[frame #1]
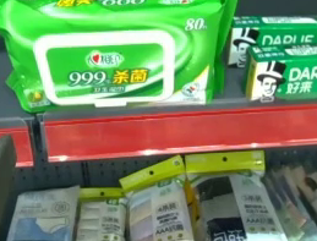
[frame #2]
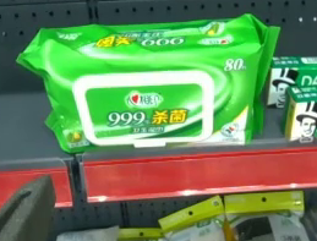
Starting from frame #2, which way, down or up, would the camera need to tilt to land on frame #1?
down

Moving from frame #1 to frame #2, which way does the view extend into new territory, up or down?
up

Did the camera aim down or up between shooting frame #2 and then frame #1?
down

